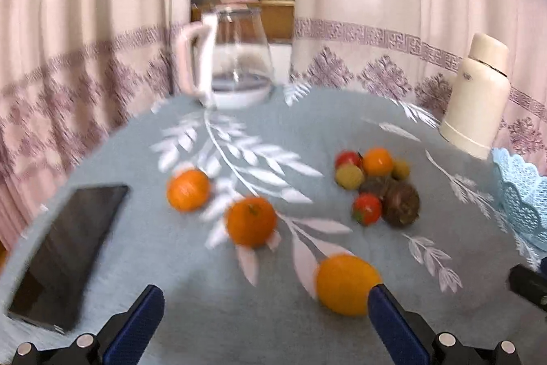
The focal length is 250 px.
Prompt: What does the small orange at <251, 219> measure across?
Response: 1.4 inches

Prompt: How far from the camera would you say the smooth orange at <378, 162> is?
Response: 9.5 inches

